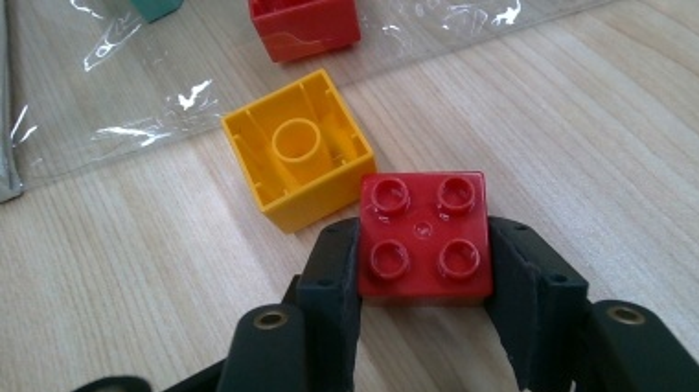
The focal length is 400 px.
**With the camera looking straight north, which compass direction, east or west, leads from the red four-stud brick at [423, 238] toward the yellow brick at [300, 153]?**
west

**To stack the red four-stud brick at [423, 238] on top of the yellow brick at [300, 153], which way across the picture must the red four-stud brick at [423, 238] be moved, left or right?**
left

